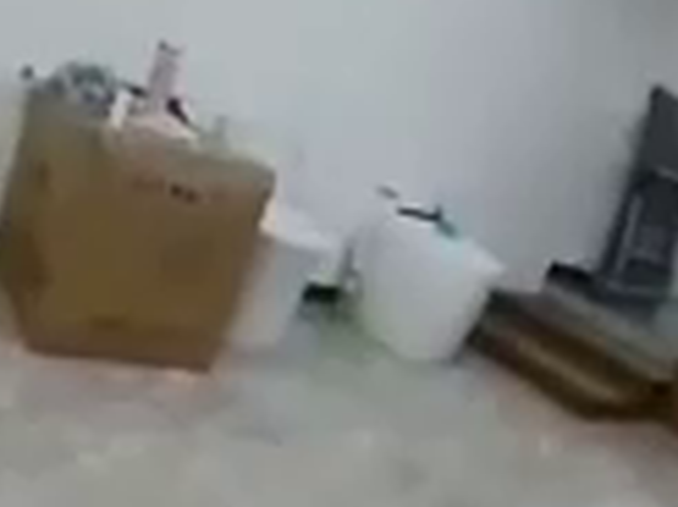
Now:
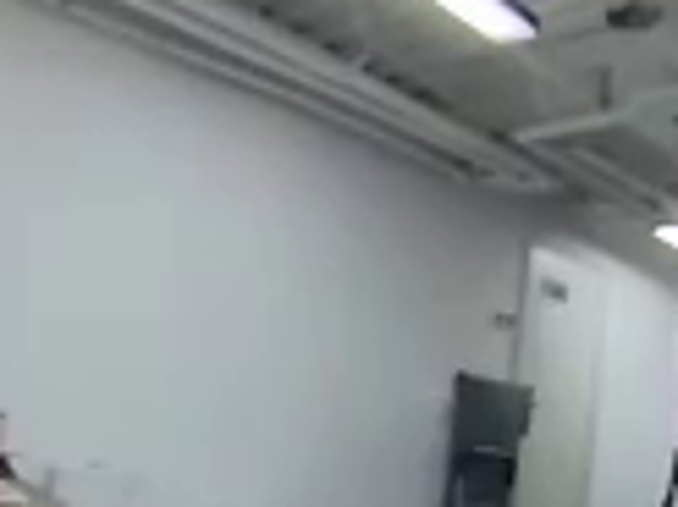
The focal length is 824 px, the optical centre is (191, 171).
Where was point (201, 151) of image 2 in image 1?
out of view
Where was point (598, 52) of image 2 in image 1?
out of view
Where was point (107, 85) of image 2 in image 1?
out of view
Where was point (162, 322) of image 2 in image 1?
out of view
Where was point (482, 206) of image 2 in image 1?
out of view
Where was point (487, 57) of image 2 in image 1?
out of view
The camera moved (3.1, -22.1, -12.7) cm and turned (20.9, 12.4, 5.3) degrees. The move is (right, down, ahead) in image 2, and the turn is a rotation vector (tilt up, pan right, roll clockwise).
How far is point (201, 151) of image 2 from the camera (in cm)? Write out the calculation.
Match in image 1: out of view, so can't triangulate
Depth by eye: about 361.6 cm
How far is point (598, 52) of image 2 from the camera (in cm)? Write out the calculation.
Match in image 1: out of view, so can't triangulate
Depth by eye: about 351.3 cm
